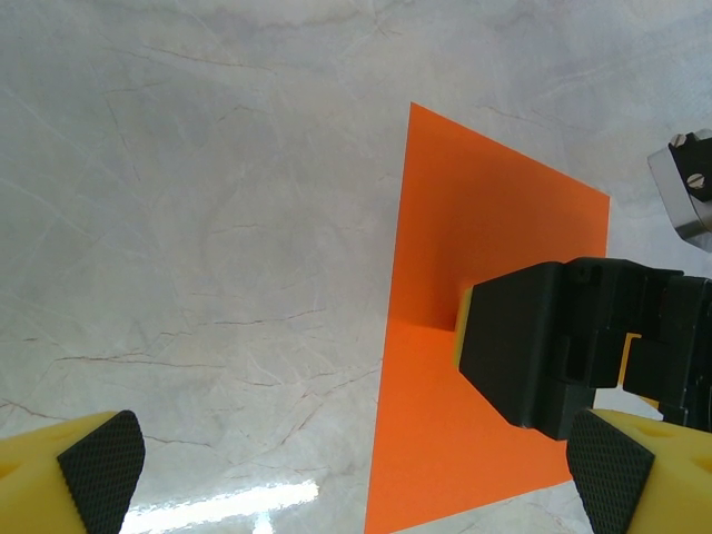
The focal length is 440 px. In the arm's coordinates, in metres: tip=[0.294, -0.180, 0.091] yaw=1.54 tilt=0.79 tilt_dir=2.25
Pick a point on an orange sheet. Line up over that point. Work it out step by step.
Orange sheet: at (485, 211)
Where the gripper would land: (224, 374)
Offset right in the image ≈ 0.140 m
Offset up in the image ≈ 0.067 m
Image right, in the arm's axes = (cos(yaw), sin(yaw)) = (cos(1.54), sin(1.54)) = (0.031, 1.000)
Image up, in the arm's axes = (-sin(yaw), cos(yaw)) = (-1.000, 0.031)
Move = offset right × image right + offset up × image up = 0.140 × (0.031, 1.000) + 0.067 × (-1.000, 0.031) = (-0.063, 0.142) m
Target = tip + move = (0.294, -0.180) + (-0.063, 0.142) = (0.231, -0.038) m
Distance to move = √((-0.063)² + 0.142²) = 0.155 m
Lined up before the move (within 0.02 m)? 0.155 ≥ 0.02, so no
